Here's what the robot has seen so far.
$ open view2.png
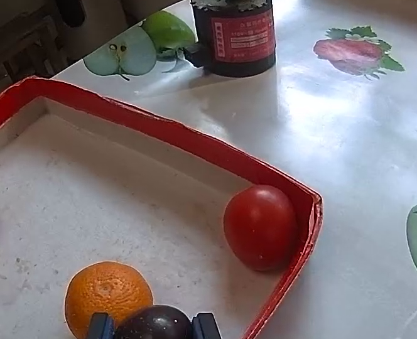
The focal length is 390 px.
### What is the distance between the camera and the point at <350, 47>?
30.0 centimeters

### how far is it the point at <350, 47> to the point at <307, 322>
23.7 centimeters

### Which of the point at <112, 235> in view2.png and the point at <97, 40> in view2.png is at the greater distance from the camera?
the point at <97, 40> in view2.png

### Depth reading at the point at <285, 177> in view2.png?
16.0 centimeters

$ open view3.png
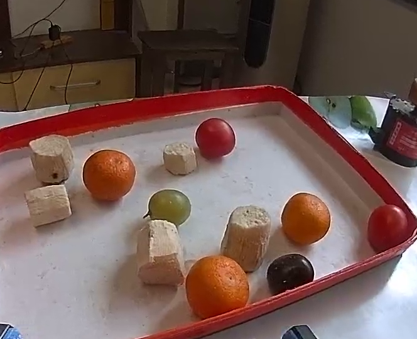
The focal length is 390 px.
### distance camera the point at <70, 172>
27.5 centimeters

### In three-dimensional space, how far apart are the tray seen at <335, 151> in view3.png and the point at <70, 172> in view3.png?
22.7 centimeters

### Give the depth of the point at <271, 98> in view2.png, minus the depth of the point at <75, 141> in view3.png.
-5.6 centimeters

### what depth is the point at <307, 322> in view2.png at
14.8 centimeters

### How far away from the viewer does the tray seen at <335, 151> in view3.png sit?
33.9 centimeters

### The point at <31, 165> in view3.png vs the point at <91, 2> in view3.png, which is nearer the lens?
the point at <31, 165> in view3.png

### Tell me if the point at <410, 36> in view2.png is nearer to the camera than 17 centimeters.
no

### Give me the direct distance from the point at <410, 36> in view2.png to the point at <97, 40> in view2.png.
177.8 centimeters

